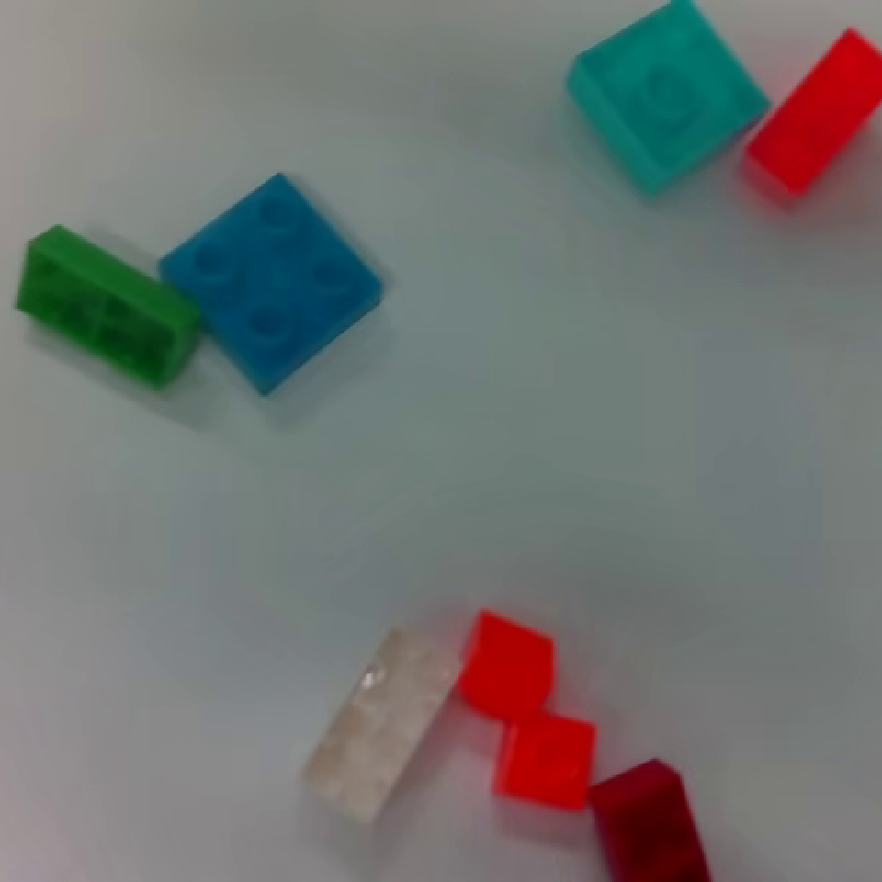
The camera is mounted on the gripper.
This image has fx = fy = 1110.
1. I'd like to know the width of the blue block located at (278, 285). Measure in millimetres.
Approximately 32 millimetres.
